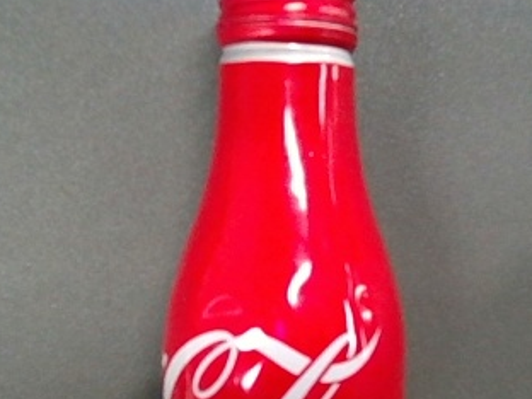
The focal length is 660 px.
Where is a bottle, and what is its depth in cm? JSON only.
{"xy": [283, 336], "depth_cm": 11.8}
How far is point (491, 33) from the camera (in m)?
0.16
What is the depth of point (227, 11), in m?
0.12
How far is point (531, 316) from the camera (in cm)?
17.2
